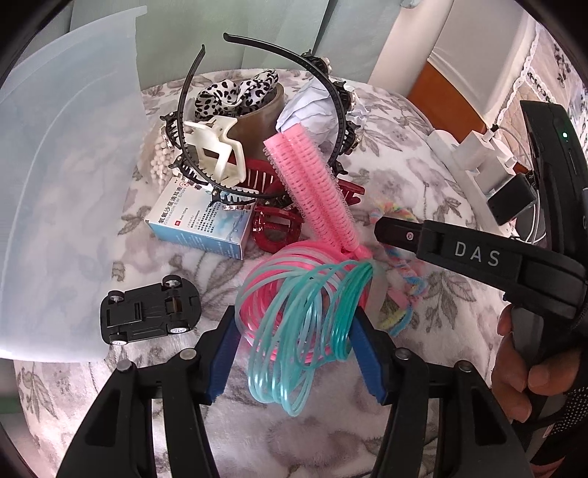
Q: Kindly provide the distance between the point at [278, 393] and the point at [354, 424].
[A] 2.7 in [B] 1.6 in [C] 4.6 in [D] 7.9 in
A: A
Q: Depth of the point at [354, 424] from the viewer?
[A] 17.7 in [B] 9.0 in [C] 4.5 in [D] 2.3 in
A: C
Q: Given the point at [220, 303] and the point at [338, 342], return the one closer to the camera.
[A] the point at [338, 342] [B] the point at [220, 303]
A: A
